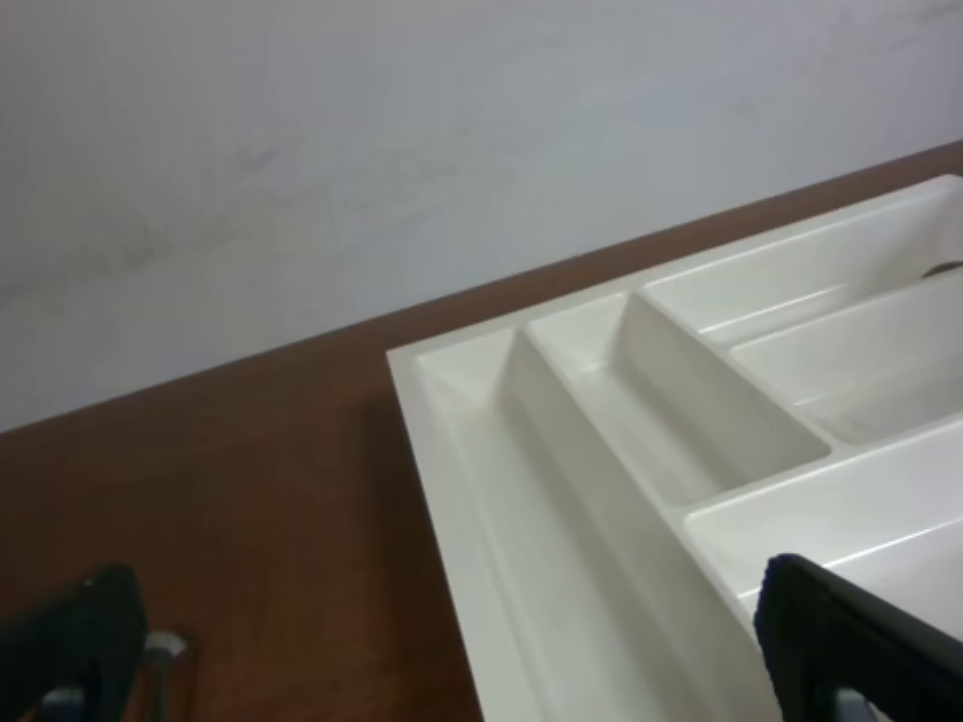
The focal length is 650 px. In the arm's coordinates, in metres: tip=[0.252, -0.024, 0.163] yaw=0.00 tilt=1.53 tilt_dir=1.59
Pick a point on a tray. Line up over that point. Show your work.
Tray: pixel (665, 420)
Where the gripper would land: below the picture
Error right in the picture ≈ 0.088 m
Error up in the picture ≈ 0.262 m
Picture right, in the arm's axes = (cos(yaw), sin(yaw)) = (cos(0.00), sin(0.00)) = (1.000, 0.000)
Picture up, in the arm's axes = (-sin(yaw), cos(yaw)) = (0.000, 1.000)
Move = error right × picture right + error up × picture up = 0.088 × (1.000, 0.000) + 0.262 × (0.000, 1.000) = (0.088, 0.262) m
Target = tip + move = (0.252, -0.024) + (0.088, 0.262) = (0.340, 0.238) m
Distance to move = √(0.088² + 0.262²) = 0.276 m
Lined up before moving (within 0.02 m)? 0.276 ≥ 0.02, so no
